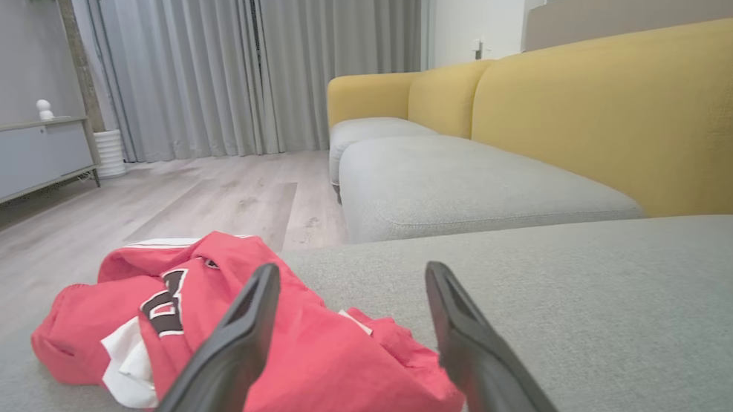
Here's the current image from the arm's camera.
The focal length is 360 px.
Along the viewing direction, how far away is pixel 191,57?
3.41 m
Say the depth of pixel 0,7.
2.22 m
How far off is pixel 488,89 from whoever took this picture?
1.57 m
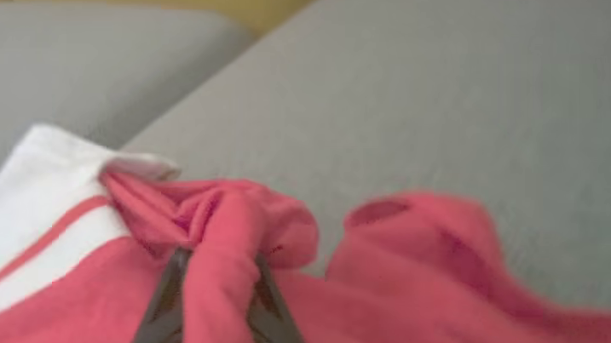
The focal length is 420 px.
Along the viewing direction, how far away is pixel 295,155?
0.26 m
Say the depth of pixel 430,58.
0.32 m
How far off is pixel 475,162 from whoever took this picture?
0.23 m
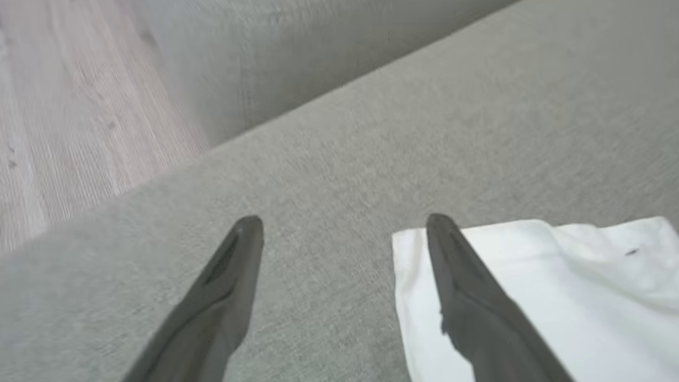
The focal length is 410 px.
Along the viewing direction, how far away is pixel 483,239?
0.17 m
Say the depth of pixel 360,194.
0.20 m
How far off is pixel 578,357 from whoever took this picture?
0.15 m
